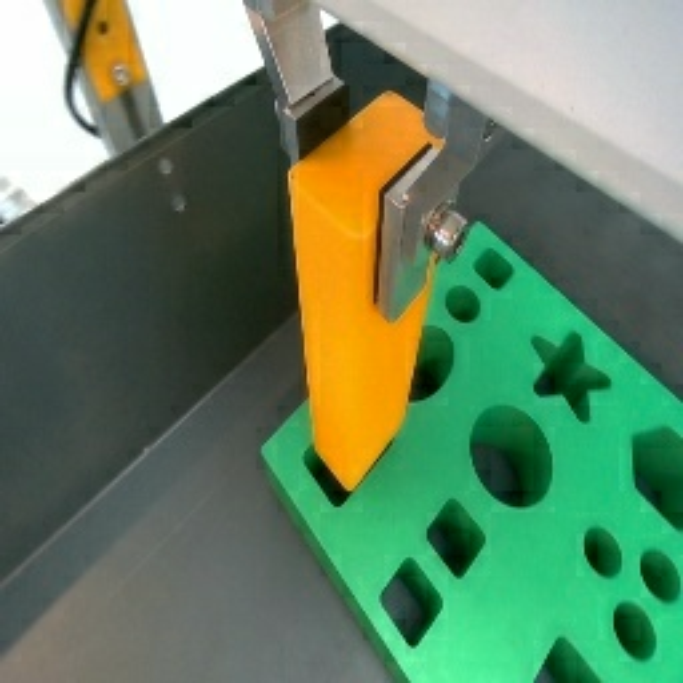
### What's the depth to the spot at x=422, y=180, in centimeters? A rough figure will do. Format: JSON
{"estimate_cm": 11}

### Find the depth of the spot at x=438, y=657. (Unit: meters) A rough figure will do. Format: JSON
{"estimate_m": 0.22}

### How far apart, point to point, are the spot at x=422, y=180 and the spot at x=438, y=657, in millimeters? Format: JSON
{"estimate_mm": 195}

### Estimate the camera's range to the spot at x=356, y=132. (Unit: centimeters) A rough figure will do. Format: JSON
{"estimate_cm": 13}

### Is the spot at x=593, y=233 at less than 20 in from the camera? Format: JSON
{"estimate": true}

